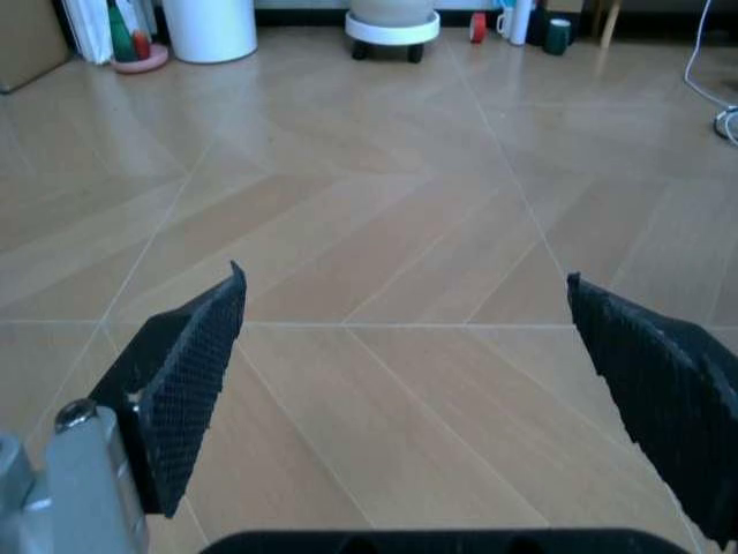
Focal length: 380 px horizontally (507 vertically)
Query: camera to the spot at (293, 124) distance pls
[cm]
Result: 112
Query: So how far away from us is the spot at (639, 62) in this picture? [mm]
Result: 1509
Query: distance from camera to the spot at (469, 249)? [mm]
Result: 737
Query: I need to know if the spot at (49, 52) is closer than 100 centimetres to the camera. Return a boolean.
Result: false
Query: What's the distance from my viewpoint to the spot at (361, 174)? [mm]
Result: 925
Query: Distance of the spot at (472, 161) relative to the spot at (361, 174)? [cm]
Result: 29
